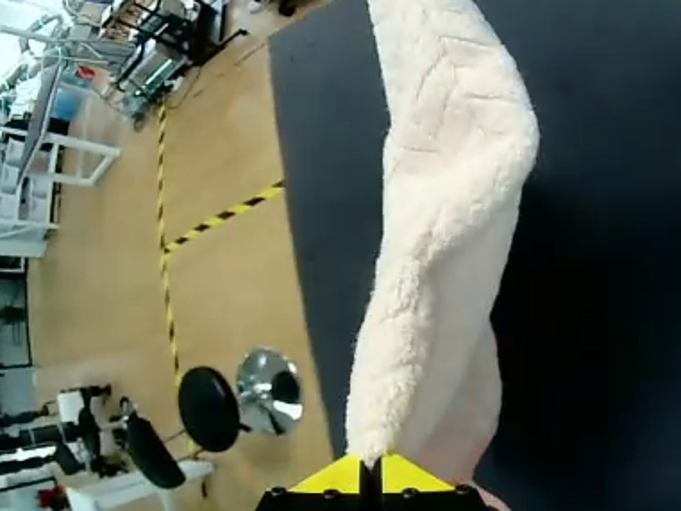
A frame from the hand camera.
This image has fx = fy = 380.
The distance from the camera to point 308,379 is one thousand three hundred fifty-three millimetres.
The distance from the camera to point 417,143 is one hundred thirty-seven millimetres.
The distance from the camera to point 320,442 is one thousand two hundred ninety-four millimetres.
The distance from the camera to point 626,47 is three hundred twenty-seven millimetres.
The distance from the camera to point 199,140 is one thousand eight hundred forty millimetres.
